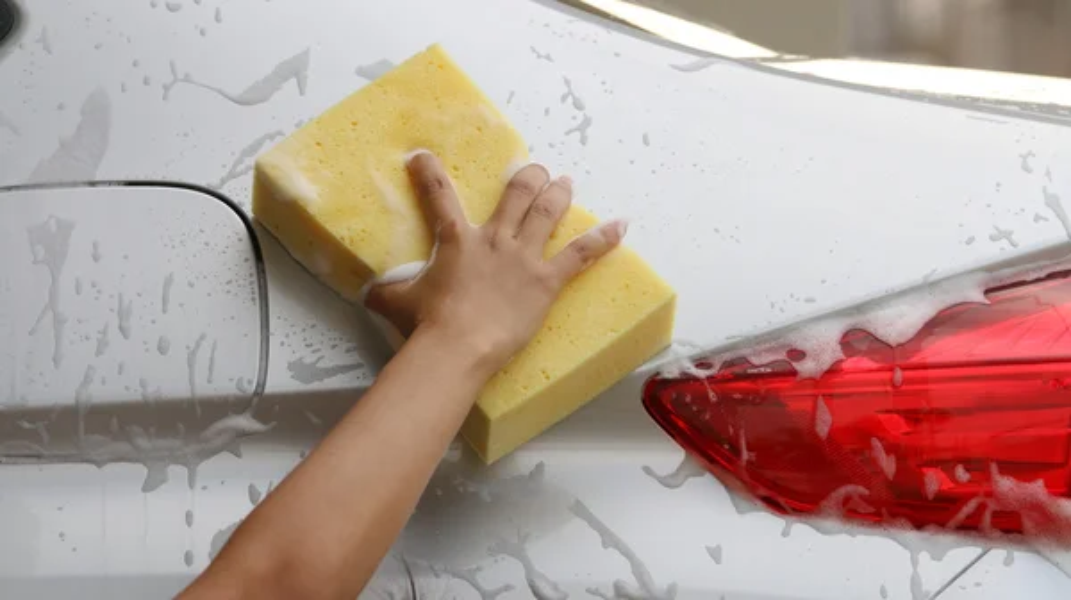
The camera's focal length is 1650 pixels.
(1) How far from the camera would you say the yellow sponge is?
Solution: 106.9 centimeters
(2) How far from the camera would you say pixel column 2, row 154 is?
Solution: 114.7 centimeters
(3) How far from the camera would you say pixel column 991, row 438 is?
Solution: 101.4 centimeters
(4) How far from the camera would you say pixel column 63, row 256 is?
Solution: 112.4 centimeters
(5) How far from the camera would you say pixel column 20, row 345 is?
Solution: 109.9 centimeters
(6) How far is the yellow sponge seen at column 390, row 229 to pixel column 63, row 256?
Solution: 23.4 centimeters
